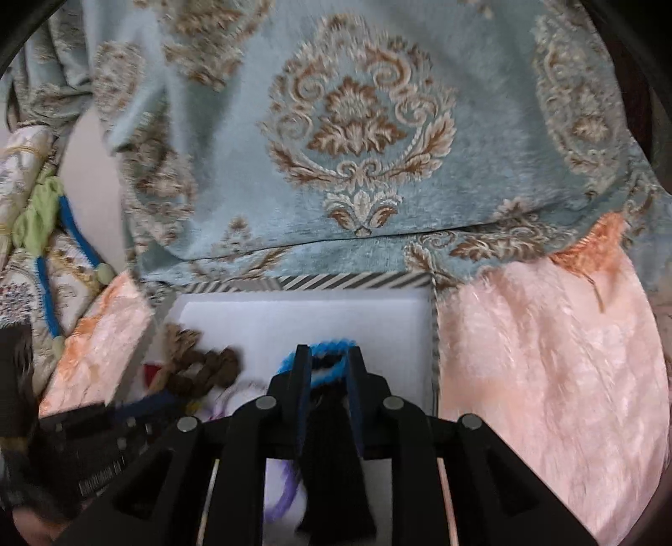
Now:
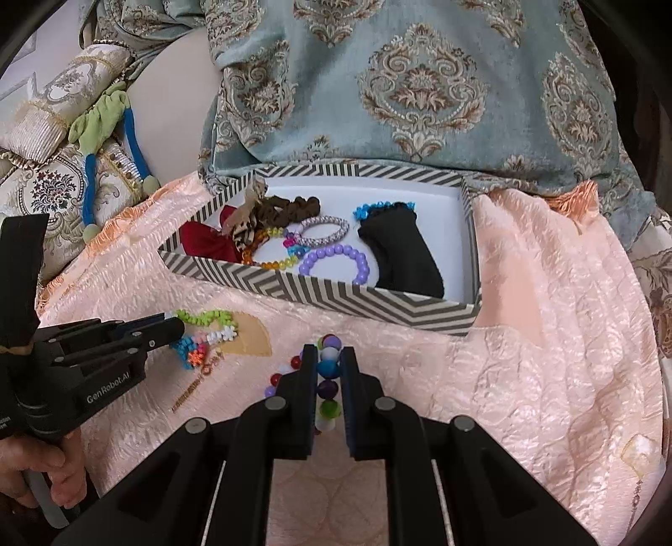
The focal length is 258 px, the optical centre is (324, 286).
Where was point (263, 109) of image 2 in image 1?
[170, 192]
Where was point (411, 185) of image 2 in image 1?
[357, 293]
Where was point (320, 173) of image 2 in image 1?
[239, 290]
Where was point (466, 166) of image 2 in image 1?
[438, 228]
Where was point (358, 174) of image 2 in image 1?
[283, 288]
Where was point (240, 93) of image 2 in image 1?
[138, 181]
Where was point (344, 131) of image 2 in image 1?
[260, 210]
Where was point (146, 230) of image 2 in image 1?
[99, 358]
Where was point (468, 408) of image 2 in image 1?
out of view
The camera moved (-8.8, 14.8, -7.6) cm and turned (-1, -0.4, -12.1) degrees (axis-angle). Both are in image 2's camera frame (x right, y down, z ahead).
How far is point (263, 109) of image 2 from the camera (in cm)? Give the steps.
Same point in image 1: (170, 192)
Lens distortion: too large to triangulate
Depth ≈ 42.0 cm
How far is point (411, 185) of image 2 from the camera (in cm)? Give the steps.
Same point in image 1: (357, 293)
Lens distortion: too large to triangulate
Depth ≈ 31.8 cm
